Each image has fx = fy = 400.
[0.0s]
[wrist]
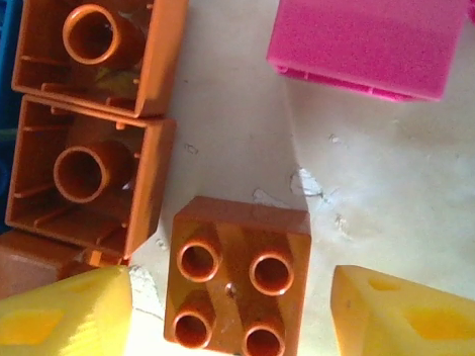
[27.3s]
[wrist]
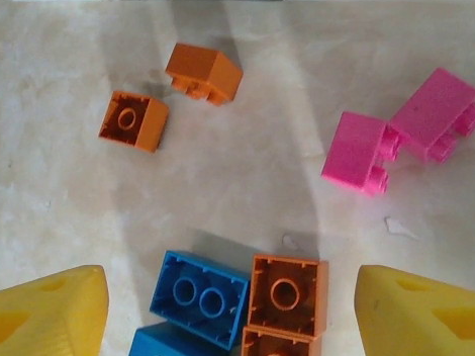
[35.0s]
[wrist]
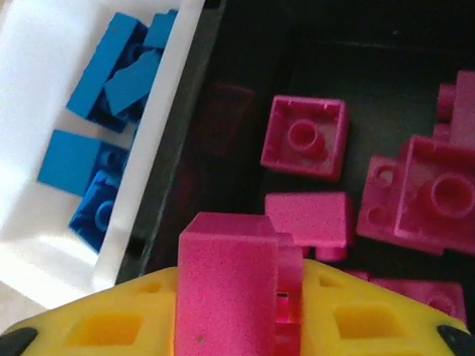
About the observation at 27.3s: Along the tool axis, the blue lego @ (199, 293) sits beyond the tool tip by 73 millimeters.
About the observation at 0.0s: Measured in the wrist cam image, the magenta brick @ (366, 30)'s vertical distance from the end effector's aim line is 59 millimeters up.
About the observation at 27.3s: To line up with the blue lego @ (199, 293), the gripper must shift left.
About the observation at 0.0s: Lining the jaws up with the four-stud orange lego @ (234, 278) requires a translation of 1 millimeter right and 4 millimeters up.
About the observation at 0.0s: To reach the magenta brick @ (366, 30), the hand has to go right.
